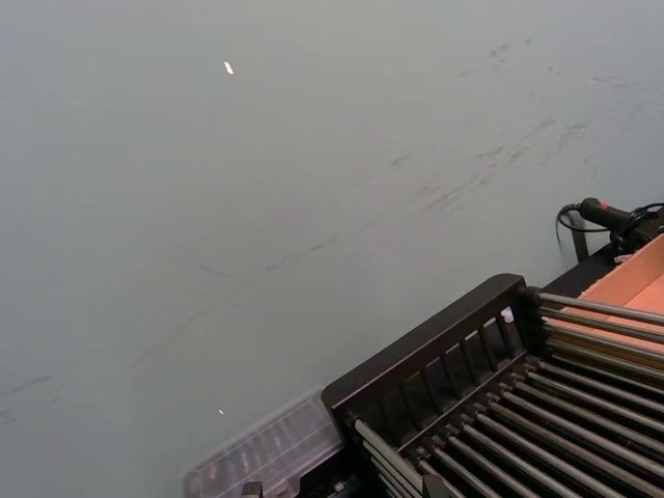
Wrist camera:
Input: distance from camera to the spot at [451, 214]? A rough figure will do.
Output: Around 52 centimetres
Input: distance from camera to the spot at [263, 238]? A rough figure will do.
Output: Around 43 centimetres
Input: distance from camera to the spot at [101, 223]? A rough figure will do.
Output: Around 38 centimetres
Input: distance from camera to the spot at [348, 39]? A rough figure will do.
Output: Around 40 centimetres
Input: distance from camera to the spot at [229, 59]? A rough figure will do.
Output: Around 37 centimetres
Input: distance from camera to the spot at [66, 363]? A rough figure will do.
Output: Around 40 centimetres
